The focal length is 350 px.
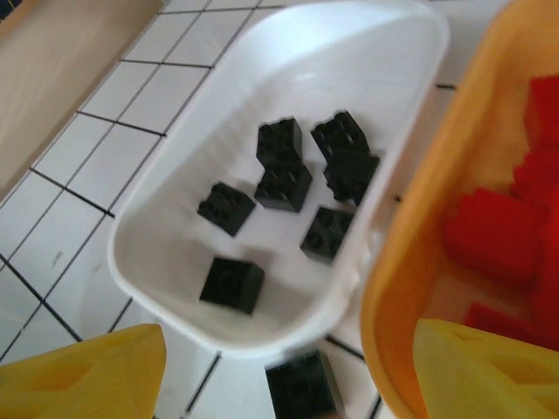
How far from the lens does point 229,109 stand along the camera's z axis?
0.935ft

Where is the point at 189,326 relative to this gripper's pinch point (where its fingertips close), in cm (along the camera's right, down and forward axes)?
(-4.6, 2.2, 7.7)

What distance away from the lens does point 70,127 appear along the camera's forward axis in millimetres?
471

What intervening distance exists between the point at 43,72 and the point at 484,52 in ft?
1.861

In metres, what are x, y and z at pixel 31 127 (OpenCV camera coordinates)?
(-0.366, -0.127, 0.503)

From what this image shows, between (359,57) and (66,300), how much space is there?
33.0cm

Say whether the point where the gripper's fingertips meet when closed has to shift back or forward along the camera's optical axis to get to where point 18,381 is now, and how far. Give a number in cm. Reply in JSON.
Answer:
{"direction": "back", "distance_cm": 3.0}

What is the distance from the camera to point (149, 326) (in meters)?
0.086

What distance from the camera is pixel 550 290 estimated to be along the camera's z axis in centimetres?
14.7

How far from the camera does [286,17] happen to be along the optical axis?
0.888ft

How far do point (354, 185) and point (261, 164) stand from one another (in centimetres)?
9.0

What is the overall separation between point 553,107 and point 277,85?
0.676 ft

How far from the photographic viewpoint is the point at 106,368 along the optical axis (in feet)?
0.218

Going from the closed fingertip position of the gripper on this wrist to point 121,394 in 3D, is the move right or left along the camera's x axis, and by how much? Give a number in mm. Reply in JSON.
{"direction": "left", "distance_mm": 35}

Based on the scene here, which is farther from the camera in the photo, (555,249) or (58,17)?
(58,17)

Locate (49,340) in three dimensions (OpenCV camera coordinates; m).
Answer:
(-0.199, 0.110, 0.296)

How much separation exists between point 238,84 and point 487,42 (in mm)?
179

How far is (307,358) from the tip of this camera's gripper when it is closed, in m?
0.099

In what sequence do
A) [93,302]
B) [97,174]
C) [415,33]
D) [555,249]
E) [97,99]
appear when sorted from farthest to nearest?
[97,99] > [97,174] > [93,302] > [415,33] > [555,249]

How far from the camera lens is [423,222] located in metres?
0.165

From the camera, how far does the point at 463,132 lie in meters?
0.179

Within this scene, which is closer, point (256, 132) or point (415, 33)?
point (415, 33)

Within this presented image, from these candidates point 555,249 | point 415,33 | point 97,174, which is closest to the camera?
point 555,249

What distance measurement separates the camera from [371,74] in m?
0.277

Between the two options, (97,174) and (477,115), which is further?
(97,174)

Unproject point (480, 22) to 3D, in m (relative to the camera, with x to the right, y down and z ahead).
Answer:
(0.159, -0.151, 0.269)

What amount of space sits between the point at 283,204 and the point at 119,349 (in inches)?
6.97
